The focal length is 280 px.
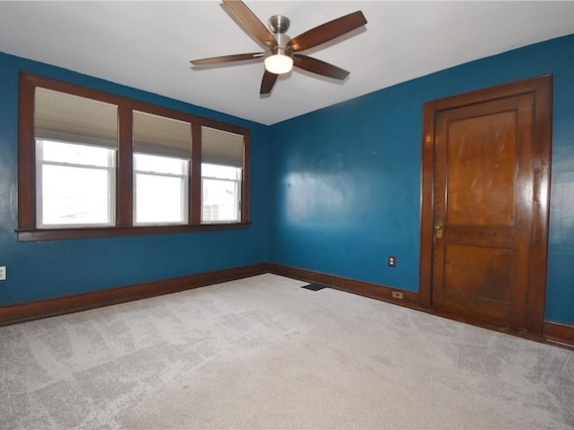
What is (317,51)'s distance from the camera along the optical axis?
2634mm

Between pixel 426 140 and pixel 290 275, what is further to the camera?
pixel 290 275

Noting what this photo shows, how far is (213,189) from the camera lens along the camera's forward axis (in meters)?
4.40

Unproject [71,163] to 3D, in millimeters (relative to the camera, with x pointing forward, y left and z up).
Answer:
(3022, 2392, 569)

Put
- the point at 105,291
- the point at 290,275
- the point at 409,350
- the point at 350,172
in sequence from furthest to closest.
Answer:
the point at 290,275, the point at 350,172, the point at 105,291, the point at 409,350

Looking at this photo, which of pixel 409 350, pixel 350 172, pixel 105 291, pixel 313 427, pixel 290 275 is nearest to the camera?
pixel 313 427

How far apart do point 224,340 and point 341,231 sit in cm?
229

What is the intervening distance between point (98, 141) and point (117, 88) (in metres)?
0.70

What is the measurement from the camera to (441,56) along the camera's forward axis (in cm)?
279

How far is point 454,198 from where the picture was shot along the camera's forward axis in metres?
3.07

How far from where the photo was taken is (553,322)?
2.48 m

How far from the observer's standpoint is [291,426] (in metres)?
1.44

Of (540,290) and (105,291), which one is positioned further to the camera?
(105,291)

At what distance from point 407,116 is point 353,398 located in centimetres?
301

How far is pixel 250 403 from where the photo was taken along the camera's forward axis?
1.61 meters

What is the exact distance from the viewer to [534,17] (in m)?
2.22

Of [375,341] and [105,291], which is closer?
[375,341]

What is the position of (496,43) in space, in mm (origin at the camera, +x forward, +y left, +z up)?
(2564, -1869, 1532)

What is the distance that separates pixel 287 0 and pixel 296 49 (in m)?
0.32

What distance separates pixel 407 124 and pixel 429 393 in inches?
109

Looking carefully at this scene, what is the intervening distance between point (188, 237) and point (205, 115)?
1835mm

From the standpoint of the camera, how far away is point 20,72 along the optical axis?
269 cm

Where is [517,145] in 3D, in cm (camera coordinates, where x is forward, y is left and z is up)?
(267, -213, 65)
